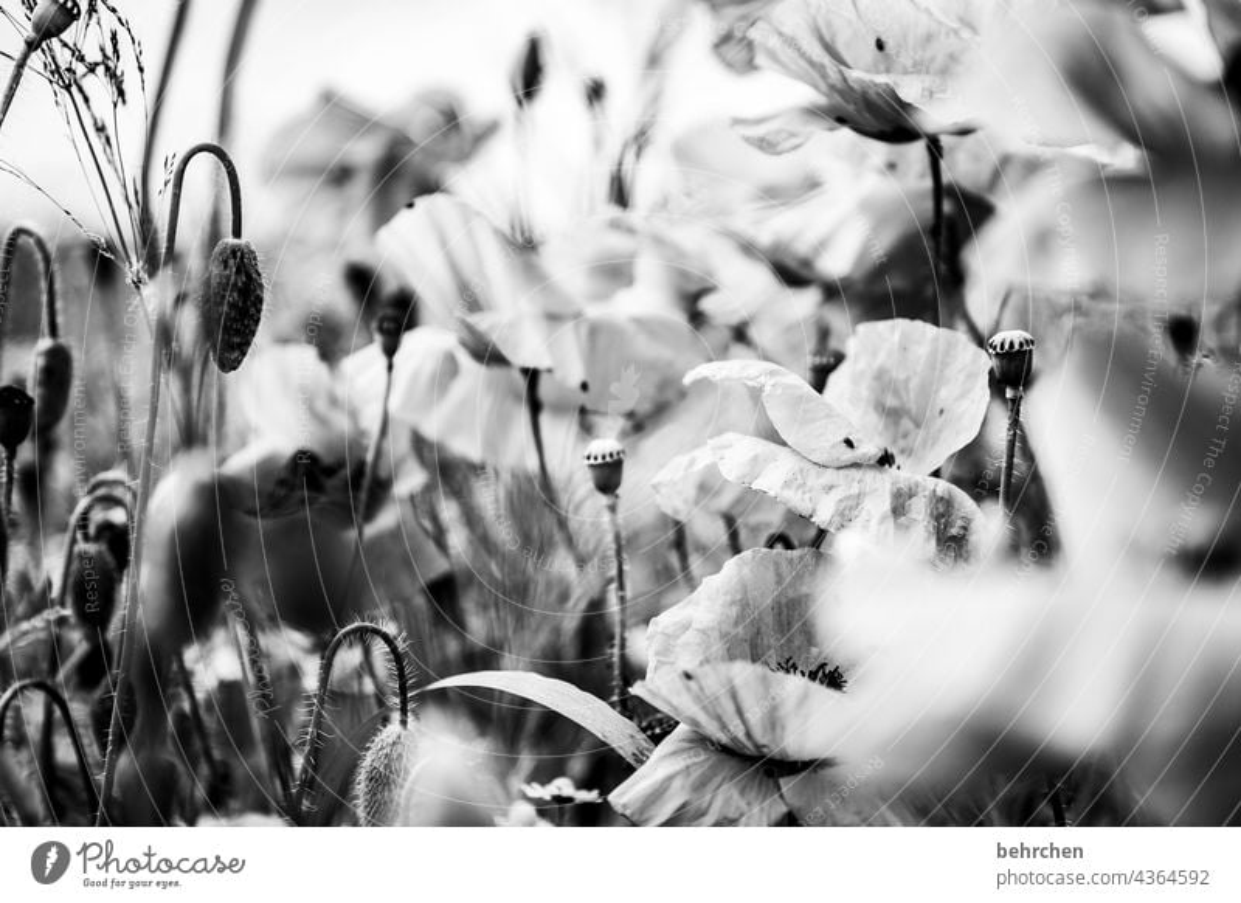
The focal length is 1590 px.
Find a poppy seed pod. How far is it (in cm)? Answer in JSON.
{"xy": [231, 303], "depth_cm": 25.5}
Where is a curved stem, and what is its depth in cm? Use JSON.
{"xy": [146, 458], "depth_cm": 25.9}
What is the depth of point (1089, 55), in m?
0.256
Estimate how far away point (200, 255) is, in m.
0.259
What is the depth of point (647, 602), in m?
0.256
